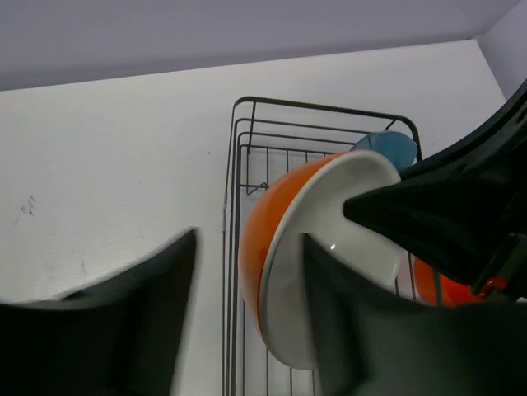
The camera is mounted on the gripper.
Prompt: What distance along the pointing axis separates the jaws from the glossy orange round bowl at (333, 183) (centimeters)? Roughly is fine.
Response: 5

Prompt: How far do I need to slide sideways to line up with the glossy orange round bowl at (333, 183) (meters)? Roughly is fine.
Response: right 0.05

